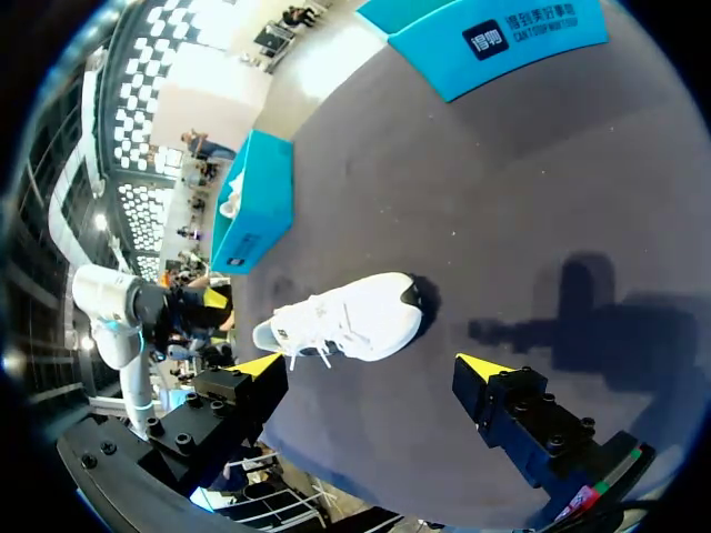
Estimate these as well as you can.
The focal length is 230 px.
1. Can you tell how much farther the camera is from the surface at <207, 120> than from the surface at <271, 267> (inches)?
118.5in
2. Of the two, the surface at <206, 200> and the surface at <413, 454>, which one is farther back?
the surface at <206, 200>
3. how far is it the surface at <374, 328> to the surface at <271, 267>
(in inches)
17.4in
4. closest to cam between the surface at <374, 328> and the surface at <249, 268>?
the surface at <374, 328>
